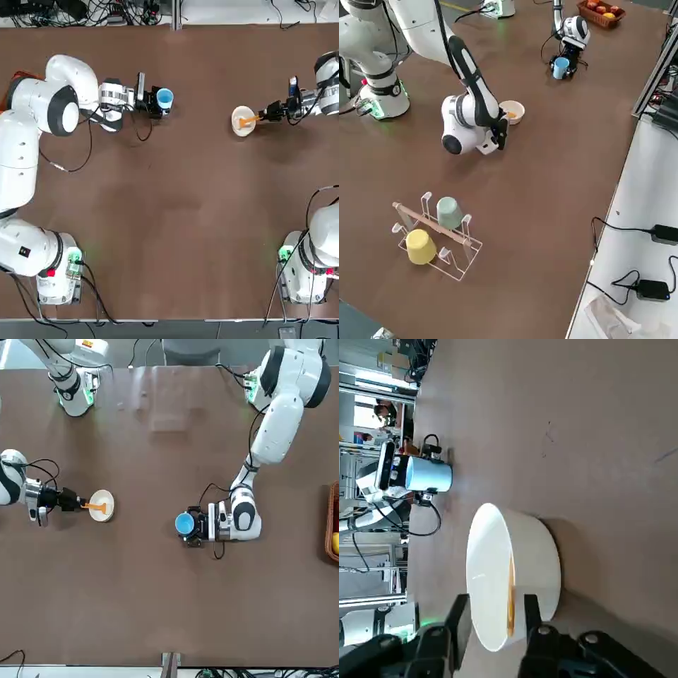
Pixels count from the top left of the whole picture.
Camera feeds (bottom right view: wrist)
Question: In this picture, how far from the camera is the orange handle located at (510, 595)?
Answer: Estimated at 0.192 meters.

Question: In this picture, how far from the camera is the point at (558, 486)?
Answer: Estimated at 0.221 meters.

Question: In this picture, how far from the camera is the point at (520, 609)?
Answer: Estimated at 0.183 meters.

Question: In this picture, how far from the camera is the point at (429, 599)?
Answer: Estimated at 0.793 meters.

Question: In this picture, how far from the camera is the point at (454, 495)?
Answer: Estimated at 0.560 meters.

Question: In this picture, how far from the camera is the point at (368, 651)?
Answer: Estimated at 0.097 meters.

